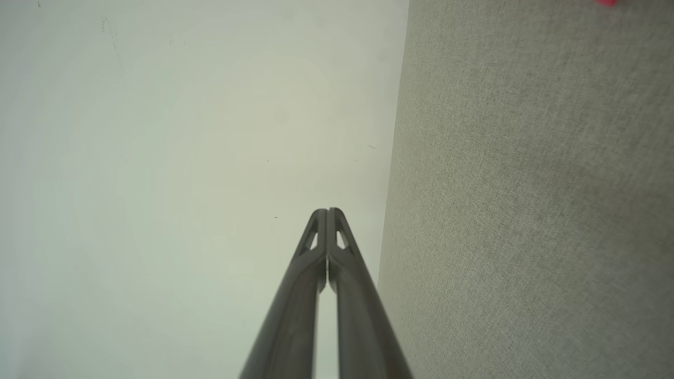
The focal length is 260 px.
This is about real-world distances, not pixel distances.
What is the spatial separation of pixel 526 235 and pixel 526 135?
0.202 feet

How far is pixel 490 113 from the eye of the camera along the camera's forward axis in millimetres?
188

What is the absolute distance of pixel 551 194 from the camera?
14.1 cm

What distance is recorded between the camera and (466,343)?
8.86 inches

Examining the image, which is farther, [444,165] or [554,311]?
[444,165]

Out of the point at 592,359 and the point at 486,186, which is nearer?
the point at 592,359

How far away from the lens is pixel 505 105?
17.2 centimetres

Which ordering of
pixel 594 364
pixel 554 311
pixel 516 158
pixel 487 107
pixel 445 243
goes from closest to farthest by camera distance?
pixel 594 364 → pixel 554 311 → pixel 516 158 → pixel 487 107 → pixel 445 243

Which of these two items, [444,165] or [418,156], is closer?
[444,165]

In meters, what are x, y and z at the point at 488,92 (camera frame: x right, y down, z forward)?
(0.113, -0.087, 0.190)

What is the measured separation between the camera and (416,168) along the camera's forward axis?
1.095ft

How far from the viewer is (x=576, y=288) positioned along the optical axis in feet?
0.43

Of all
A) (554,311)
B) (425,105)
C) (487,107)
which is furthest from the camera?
(425,105)

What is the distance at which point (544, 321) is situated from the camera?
0.15 meters

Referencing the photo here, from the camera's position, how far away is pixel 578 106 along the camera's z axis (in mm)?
123

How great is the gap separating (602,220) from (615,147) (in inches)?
1.32

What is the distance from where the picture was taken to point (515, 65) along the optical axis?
0.532 feet

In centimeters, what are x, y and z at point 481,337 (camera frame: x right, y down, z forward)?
(11.7, 10.3, 20.5)

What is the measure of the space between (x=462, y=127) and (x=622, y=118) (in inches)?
5.03

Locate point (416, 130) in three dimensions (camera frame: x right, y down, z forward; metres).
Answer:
(0.104, -0.102, 0.336)

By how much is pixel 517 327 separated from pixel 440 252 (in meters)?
0.11

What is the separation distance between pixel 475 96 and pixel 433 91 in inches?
3.40

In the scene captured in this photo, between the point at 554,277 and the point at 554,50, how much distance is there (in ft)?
0.41
